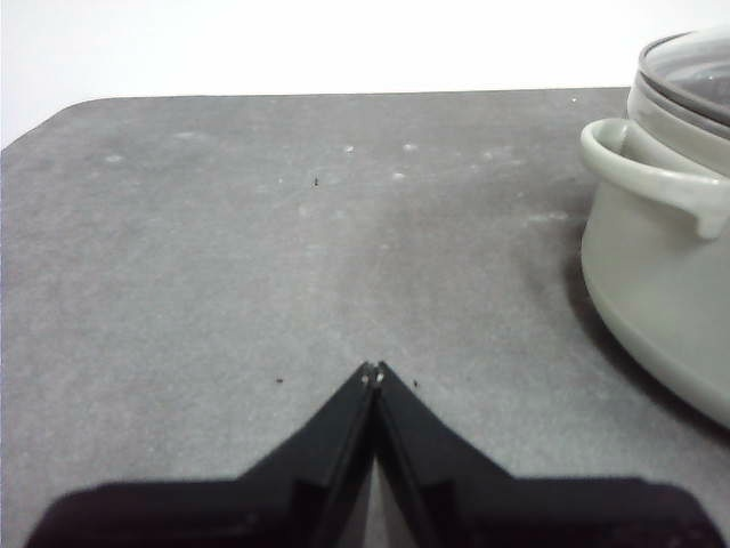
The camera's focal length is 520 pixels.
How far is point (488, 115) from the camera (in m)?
0.622
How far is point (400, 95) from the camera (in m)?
0.696
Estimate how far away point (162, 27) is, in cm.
68.1
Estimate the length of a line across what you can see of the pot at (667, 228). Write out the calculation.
Physical size ≈ 18.3 cm
Opposite edges: (655, 41), (655, 377)
Apparent size = 377 − 41 = 336 px
